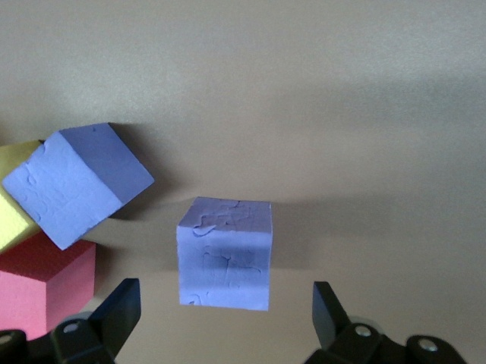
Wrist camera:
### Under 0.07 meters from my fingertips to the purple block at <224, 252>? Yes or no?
yes

